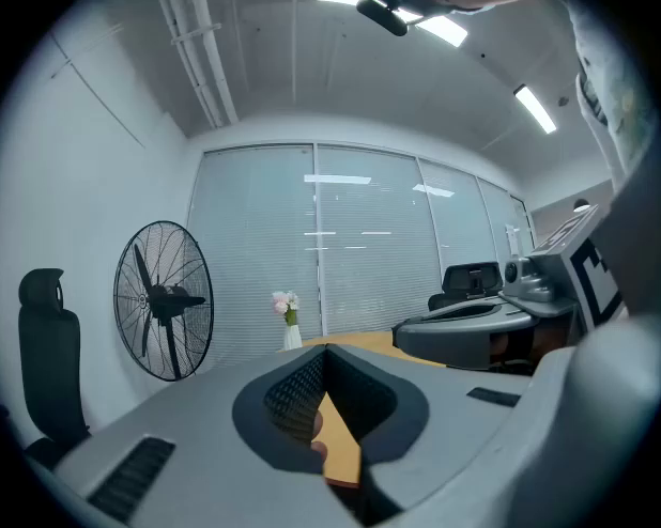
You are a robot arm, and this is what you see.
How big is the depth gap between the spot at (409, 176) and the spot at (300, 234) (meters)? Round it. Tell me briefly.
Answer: My estimate is 0.25 metres.
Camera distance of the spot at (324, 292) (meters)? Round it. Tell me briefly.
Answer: It's 1.16 metres away.
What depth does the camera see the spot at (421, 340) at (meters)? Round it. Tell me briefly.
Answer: 0.10 metres from the camera.
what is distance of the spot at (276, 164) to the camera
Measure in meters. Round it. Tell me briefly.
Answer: I'd say 1.24 metres.
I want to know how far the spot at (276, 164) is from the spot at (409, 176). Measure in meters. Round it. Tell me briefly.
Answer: The distance is about 1.30 metres.
